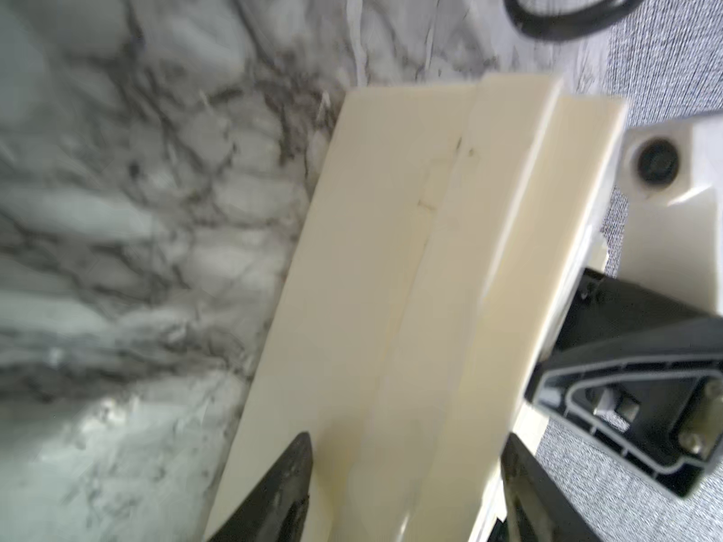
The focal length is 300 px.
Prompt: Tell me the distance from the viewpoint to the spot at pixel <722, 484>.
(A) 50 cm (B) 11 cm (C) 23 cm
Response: A

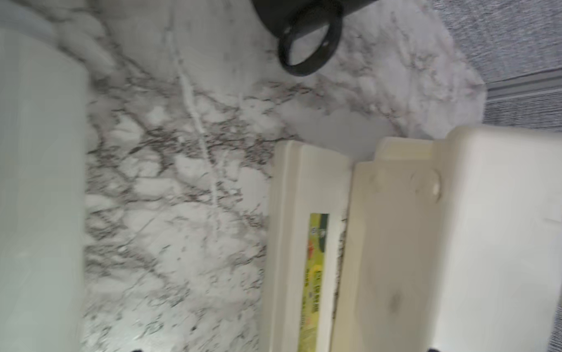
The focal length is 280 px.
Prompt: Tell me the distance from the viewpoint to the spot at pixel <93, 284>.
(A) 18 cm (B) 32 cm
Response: A

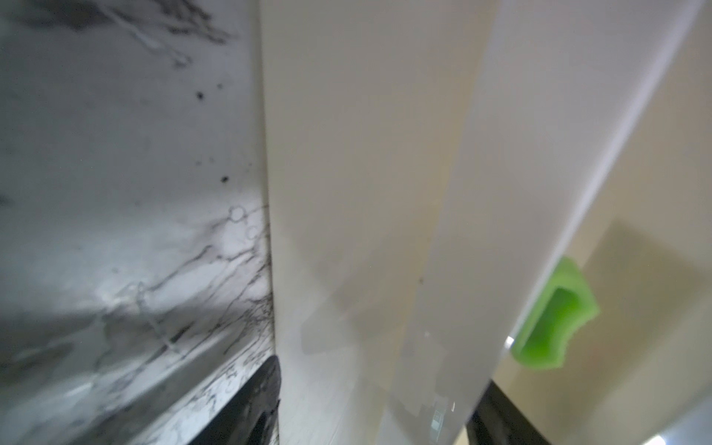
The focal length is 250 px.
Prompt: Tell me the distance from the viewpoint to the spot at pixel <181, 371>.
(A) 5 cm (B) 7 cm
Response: B

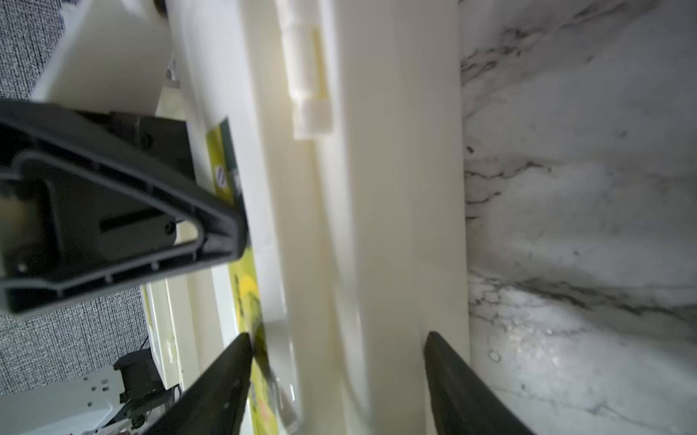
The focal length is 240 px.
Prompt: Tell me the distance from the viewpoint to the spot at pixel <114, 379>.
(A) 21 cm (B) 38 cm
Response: B

